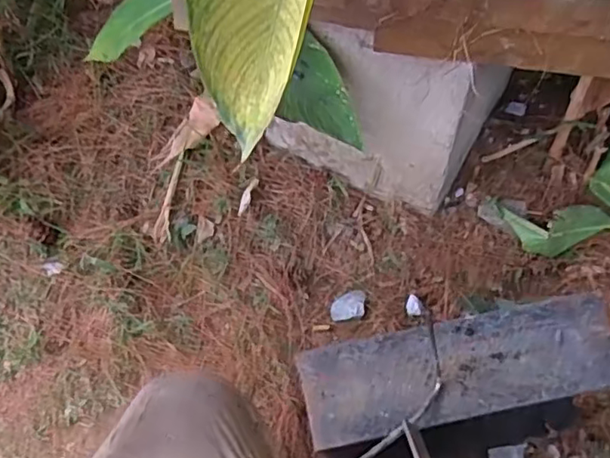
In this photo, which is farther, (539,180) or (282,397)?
(539,180)

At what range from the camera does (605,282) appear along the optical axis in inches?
33.46

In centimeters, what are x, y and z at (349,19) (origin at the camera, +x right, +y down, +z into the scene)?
(4.7, -21.9, 62.9)

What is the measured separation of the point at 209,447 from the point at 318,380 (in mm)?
132

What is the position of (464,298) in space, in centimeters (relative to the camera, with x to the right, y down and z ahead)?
(22.2, 9.6, 84.2)

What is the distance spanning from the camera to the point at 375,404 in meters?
0.59

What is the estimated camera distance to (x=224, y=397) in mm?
583

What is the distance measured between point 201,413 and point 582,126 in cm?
71.6

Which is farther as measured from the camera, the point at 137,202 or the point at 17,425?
the point at 137,202

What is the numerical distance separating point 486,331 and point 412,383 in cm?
9.8

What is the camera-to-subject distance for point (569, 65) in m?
0.67

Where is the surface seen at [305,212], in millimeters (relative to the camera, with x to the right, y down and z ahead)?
(0, -24, 902)

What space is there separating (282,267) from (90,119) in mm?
405

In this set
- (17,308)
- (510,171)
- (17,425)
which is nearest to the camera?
(17,425)

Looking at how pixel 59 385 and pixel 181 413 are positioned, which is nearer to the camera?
pixel 181 413

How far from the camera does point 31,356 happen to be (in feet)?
2.66

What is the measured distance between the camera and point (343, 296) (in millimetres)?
847

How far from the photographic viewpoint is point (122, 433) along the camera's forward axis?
0.53 metres

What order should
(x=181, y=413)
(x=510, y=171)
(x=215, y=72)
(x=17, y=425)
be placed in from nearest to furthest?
(x=215, y=72) < (x=181, y=413) < (x=17, y=425) < (x=510, y=171)

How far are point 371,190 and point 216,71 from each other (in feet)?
1.92

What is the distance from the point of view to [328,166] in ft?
3.04

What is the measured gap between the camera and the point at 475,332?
2.056 ft

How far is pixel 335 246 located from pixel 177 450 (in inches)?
17.22
